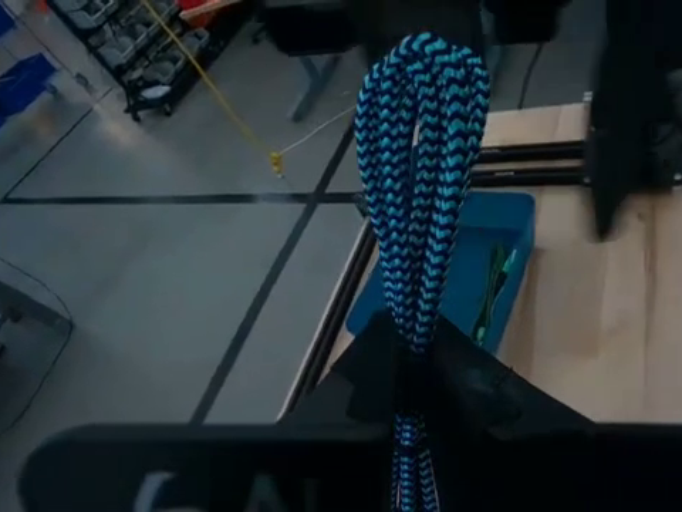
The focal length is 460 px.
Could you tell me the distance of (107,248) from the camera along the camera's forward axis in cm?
308.2

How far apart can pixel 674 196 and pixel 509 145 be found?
255 mm

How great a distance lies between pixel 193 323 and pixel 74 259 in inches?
57.52

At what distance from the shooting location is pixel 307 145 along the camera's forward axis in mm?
2795

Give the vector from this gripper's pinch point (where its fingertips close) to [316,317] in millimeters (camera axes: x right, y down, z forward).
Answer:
(-116, 236, 1811)

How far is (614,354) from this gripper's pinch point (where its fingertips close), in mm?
484

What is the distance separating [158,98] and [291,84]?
128.0 cm

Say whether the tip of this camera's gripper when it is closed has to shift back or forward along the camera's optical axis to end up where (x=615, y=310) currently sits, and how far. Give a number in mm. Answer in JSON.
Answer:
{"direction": "forward", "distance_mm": 407}

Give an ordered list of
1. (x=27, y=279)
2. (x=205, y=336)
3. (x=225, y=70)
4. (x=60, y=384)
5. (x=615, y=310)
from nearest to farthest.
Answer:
(x=615, y=310) < (x=205, y=336) < (x=60, y=384) < (x=27, y=279) < (x=225, y=70)

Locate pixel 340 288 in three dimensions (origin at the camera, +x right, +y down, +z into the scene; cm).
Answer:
(0.0, 4.9, 71.4)

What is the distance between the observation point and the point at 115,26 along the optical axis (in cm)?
374.3

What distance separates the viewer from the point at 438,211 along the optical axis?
0.089 meters

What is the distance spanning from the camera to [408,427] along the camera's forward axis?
0.094m

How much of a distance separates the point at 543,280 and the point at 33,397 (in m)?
2.731

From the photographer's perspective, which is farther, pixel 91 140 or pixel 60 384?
pixel 91 140

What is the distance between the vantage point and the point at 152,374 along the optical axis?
2.158 metres

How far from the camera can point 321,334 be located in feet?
2.206

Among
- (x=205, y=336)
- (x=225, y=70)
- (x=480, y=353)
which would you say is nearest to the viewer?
(x=480, y=353)

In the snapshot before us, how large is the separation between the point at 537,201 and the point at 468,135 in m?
0.640

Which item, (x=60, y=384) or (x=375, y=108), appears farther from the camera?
(x=60, y=384)

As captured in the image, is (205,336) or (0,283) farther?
(0,283)

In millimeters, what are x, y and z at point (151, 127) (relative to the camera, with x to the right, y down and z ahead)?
(-1611, -1098, 4036)

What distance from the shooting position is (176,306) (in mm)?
2391

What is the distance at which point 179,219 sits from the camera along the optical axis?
9.532 feet

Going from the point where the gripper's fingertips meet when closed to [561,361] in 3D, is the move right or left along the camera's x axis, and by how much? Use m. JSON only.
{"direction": "right", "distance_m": 0.236}

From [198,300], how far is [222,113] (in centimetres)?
184.0

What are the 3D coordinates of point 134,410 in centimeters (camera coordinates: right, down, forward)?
(-90.6, 68.0, 207.3)
